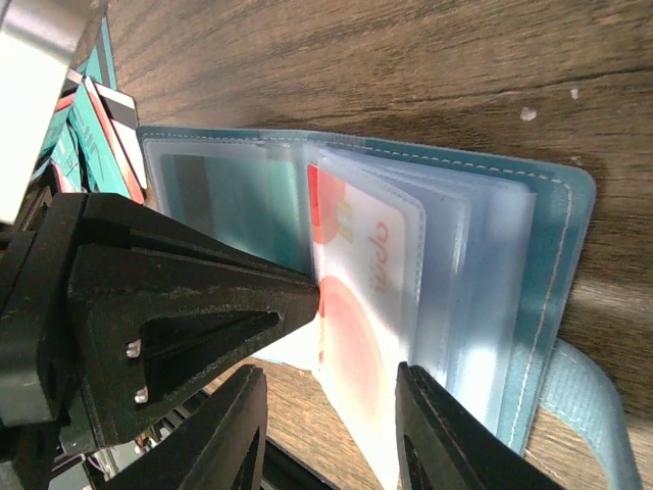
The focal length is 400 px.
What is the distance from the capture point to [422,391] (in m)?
0.077

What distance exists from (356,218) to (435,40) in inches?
1.86

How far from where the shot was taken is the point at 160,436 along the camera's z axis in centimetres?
40.9

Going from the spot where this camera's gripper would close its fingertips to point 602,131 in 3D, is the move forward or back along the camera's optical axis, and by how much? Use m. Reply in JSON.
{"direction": "back", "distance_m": 0.018}

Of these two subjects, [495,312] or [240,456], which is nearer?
[240,456]

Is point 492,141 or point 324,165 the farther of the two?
point 324,165

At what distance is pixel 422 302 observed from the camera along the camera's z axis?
9.9cm

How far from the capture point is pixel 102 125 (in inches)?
9.98

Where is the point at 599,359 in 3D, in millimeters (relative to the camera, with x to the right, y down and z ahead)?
(64, 27, 92)

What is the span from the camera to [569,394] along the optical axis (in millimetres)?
96

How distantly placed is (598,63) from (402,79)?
0.143ft

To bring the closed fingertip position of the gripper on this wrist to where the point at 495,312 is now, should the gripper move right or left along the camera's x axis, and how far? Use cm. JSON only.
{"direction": "right", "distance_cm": 4.1}

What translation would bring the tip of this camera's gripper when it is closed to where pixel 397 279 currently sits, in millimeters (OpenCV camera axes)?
(16, -26, 3)

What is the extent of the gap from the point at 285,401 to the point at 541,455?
5.08 inches

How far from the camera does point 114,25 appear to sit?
20.5 centimetres

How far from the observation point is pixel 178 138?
0.148 metres

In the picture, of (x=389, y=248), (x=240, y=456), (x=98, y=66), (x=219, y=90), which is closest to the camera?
(x=240, y=456)

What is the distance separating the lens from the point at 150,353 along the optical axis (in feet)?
0.442

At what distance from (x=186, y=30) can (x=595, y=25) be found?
0.147 metres

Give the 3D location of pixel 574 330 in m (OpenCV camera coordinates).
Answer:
(0.059, 0.020, 0.093)

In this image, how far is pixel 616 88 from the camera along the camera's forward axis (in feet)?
0.243

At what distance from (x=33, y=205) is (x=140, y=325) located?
0.057 meters

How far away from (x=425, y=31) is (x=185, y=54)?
116 mm

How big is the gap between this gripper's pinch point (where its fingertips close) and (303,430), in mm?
126

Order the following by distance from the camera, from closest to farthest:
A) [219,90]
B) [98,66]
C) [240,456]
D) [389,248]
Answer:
[240,456], [389,248], [219,90], [98,66]

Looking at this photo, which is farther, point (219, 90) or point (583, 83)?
point (219, 90)

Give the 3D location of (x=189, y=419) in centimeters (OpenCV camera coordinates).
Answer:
(-2.3, 2.9, 6.6)
